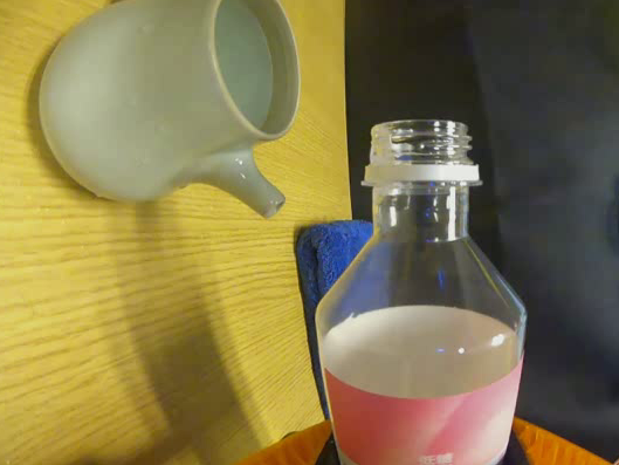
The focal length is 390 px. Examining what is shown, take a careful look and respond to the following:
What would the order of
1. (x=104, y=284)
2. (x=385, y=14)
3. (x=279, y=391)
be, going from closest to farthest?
(x=104, y=284) < (x=279, y=391) < (x=385, y=14)

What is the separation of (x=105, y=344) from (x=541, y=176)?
432mm

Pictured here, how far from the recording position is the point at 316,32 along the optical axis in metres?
0.406

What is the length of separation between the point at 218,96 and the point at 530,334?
0.433 m

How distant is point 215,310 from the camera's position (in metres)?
0.212

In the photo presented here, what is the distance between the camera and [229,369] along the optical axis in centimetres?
20.8

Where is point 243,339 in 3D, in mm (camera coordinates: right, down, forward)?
(-45, 75, 230)

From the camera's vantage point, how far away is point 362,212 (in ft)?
1.465

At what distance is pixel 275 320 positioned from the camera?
269 millimetres

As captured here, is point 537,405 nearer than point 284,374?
No

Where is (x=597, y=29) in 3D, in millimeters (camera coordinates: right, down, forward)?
(343, -326, 313)

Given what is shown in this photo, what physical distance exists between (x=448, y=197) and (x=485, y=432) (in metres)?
0.077

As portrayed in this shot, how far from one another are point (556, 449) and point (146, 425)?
16.9cm

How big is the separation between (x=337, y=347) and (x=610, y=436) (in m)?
0.557

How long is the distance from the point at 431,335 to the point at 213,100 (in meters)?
0.090

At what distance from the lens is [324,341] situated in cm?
9.9

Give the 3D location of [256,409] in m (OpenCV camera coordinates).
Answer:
(-0.042, 0.127, 0.218)

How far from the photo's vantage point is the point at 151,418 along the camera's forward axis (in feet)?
0.470

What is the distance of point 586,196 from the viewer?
338 millimetres

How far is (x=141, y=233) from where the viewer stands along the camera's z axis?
0.169 metres

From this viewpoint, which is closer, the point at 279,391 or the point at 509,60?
the point at 279,391

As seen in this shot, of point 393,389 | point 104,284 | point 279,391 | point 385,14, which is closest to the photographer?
point 393,389

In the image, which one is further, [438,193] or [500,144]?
[500,144]
